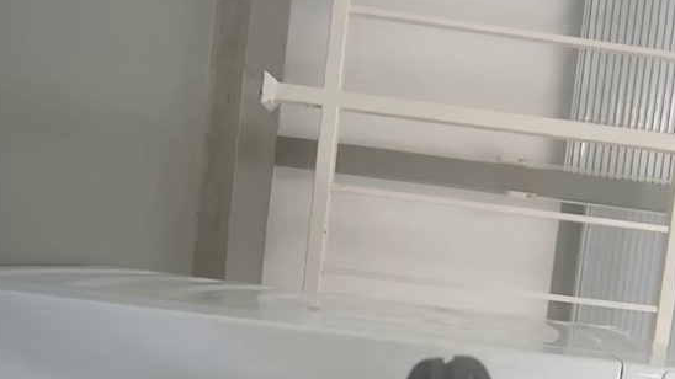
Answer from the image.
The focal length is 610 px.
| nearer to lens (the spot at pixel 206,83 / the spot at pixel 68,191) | The spot at pixel 68,191 |
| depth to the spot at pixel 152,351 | 527 mm |
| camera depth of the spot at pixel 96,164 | 889 mm |
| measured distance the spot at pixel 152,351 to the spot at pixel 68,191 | 383 mm |
